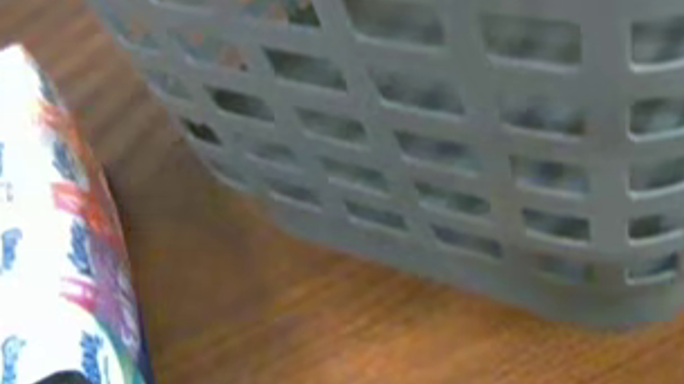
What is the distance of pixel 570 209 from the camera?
0.660 feet

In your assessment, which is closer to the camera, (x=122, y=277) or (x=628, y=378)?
(x=628, y=378)

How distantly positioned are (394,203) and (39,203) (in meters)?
0.127

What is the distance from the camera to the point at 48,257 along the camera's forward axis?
0.861 feet

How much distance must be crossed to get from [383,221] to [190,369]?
9.3cm

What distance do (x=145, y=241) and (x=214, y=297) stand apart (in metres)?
0.055

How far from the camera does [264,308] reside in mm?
306

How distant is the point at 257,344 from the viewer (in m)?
0.295

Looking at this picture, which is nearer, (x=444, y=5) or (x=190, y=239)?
(x=444, y=5)

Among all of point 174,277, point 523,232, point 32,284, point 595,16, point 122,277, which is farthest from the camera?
point 174,277

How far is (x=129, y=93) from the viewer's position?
444 mm

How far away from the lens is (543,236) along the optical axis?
0.727 ft

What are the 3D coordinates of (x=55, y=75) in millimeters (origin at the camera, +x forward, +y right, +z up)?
(479, -169, 72)

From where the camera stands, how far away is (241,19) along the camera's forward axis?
0.206 meters

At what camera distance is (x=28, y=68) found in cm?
34.9

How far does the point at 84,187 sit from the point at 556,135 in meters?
0.202

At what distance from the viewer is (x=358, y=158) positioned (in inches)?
9.32

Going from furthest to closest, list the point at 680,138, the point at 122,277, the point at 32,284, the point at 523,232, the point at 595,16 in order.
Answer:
the point at 122,277, the point at 32,284, the point at 523,232, the point at 680,138, the point at 595,16

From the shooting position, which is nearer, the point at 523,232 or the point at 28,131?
the point at 523,232

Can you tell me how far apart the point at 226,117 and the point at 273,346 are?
9.1cm

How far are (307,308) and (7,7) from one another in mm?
387

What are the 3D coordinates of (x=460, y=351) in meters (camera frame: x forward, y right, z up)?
(0.267, 0.044, -0.058)

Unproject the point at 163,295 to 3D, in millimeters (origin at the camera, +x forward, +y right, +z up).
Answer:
(326, -72, -42)
